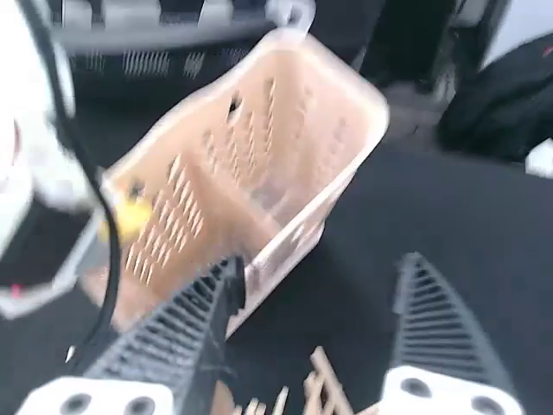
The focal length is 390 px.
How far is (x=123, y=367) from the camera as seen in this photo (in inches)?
3.32

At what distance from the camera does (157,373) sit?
0.083 m

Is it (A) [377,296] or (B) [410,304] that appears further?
(A) [377,296]

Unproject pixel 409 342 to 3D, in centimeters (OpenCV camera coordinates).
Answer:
(3.2, 3.2, 9.0)

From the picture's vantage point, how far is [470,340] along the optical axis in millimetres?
90

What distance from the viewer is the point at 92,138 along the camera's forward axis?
445 millimetres

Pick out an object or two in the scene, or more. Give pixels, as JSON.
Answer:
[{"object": "basket", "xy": [260, 165]}]

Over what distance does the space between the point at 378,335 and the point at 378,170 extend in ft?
0.520

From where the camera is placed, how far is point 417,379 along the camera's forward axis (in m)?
0.077

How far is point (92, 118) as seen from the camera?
46.7 centimetres

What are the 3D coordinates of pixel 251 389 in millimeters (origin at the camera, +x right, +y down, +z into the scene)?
(-14, 128, 270)

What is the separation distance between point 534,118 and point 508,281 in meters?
0.517

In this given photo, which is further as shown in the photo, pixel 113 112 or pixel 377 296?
pixel 113 112

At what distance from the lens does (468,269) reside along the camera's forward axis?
30.9 centimetres

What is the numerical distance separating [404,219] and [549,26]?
0.684 meters

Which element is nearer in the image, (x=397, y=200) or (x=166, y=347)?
(x=166, y=347)

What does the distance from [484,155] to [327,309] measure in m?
0.634

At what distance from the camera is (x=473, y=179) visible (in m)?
0.360
